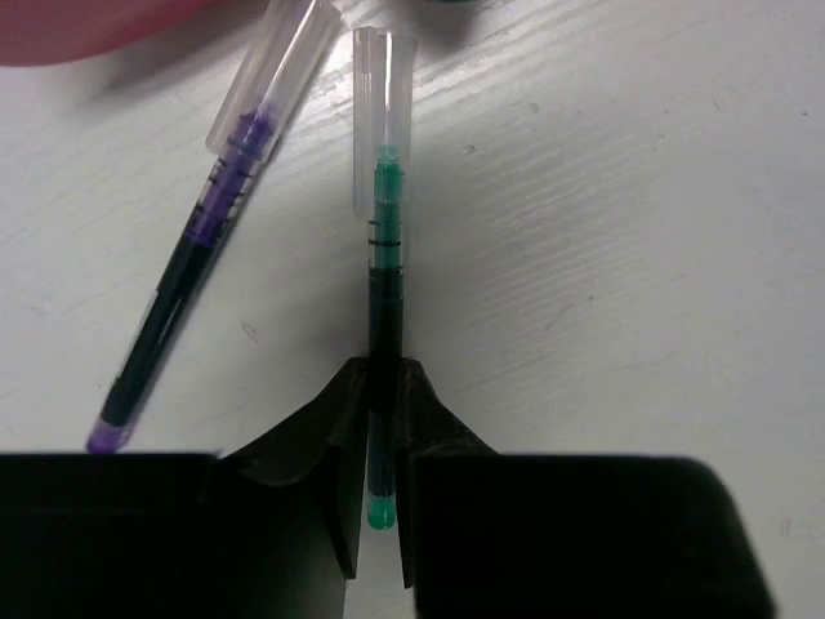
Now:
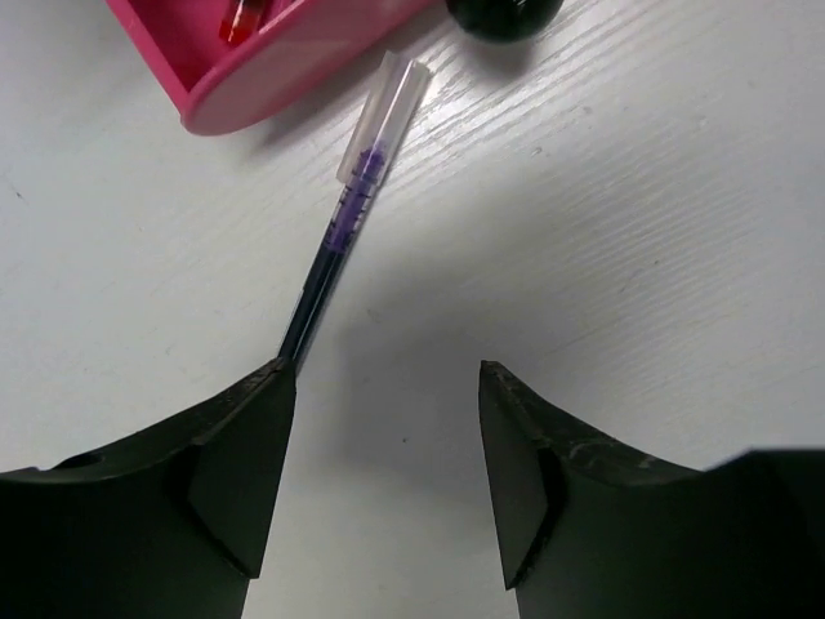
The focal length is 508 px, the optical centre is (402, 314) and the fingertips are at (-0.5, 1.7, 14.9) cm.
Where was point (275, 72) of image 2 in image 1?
out of view
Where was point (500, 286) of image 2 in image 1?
[410, 309]
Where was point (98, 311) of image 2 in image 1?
out of view
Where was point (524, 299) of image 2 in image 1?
[436, 327]
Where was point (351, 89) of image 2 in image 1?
[235, 32]
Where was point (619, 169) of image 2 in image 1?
[561, 185]
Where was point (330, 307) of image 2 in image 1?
[194, 314]
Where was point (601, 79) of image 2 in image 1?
[554, 71]
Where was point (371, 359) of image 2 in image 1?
[246, 382]
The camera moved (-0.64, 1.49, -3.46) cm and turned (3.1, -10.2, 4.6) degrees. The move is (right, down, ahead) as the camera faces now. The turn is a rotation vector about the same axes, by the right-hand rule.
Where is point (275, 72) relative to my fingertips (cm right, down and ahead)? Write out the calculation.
In image 1: out of view, so can't triangulate
Depth: about 13.1 cm
Right of the camera = (x - centre x) * depth / focal length = (275 - 402) * 13.1 / 508 = -3.3 cm
Down from the camera = (y - centre y) * depth / focal length = (72 - 314) * 13.1 / 508 = -6.2 cm
From the fingertips = (right, down, depth) - fingertips = (-3.3, -6.2, 13.1) - (-0.5, 1.7, 14.9) = (-2.8, -7.9, -1.8) cm
Between the fingers? no
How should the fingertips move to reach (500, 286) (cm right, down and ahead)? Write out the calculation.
In image 1: (410, 309)
Lens distortion: small
With the camera's turn undone = (410, 309) rotated by (-3.1, 10.2, -4.6) degrees = (502, 332)
Disparity in y = 332 - 286 = 46 px
Pixels from centre = 332 - 314 = 18 px
Depth = (focal length * move down - pixels from centre * move ahead) / disparity = (508 * 1.49 - 18 * (-3.46)) / 46 = (756.92 - (-62.28)) / 46 = 819.2 / 46 = 17.8 cm
Right of the camera = (x - centre x) * depth / focal length = (500 - 402) * 17.8 / 508 = 3.4 cm
Down from the camera = (y - centre y) * depth / focal length = (286 - 314) * 17.8 / 508 = -1.0 cm
From the fingertips = (right, down, depth) - fingertips = (3.4, -1.0, 17.8) - (-0.5, 1.7, 14.9) = (3.9, -2.7, 2.9) cm
Between the fingers? no
